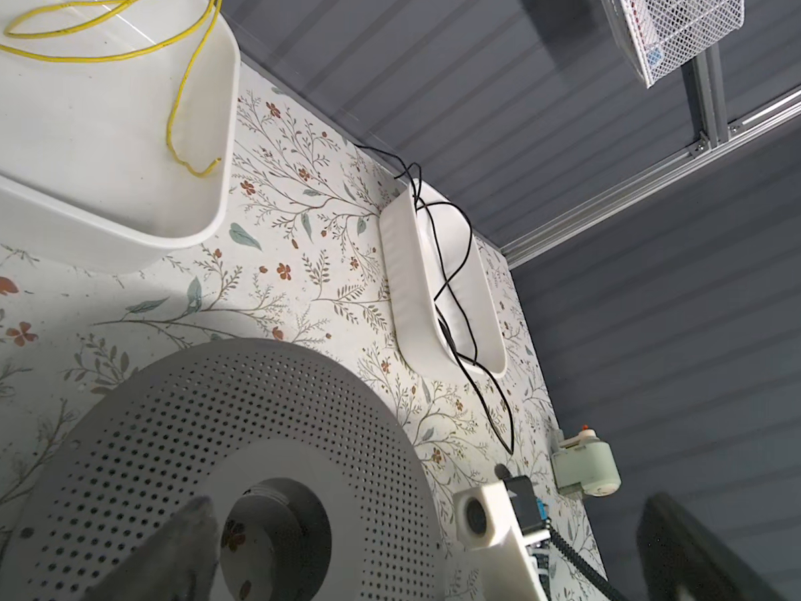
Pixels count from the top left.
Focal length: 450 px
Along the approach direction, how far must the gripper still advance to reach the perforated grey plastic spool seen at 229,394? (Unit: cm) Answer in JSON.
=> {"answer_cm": 11.7}
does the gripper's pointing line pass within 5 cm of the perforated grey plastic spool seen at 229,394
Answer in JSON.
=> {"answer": false}
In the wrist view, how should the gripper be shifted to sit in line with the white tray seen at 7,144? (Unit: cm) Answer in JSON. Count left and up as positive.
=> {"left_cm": 24.4, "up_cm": 2.8}
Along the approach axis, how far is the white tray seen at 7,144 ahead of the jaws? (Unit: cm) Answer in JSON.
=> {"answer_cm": 20.6}
